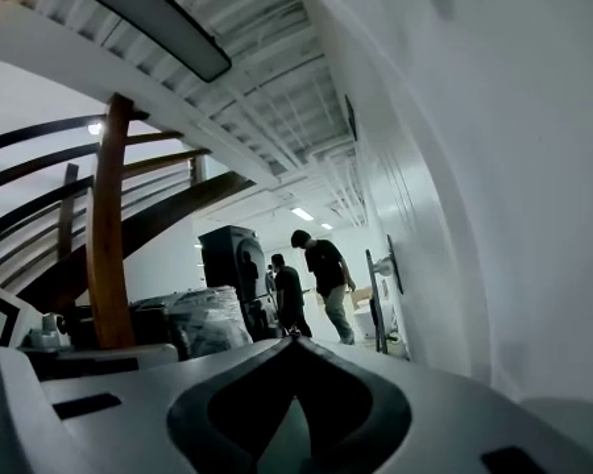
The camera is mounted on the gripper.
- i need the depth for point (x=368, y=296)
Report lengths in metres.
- about 3.918 meters
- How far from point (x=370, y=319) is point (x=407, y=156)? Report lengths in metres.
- about 2.984 meters
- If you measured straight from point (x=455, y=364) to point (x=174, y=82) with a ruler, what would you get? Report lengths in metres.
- about 2.059 meters
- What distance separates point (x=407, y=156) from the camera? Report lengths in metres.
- about 0.366 meters
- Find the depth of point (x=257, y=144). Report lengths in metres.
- about 2.175 meters
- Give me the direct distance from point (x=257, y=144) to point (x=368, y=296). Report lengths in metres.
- about 3.505 meters
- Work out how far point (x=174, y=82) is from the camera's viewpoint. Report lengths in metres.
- about 1.127 meters
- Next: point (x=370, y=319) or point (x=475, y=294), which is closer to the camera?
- point (x=475, y=294)
